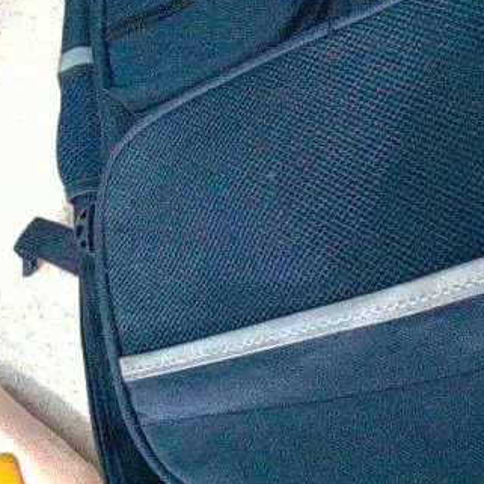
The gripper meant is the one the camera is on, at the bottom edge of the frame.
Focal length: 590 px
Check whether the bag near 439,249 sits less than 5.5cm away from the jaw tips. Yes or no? No.
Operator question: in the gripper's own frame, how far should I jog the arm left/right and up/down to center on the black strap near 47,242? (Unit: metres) 0.161m left, 0.076m down.
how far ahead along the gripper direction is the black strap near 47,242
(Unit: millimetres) 262mm.
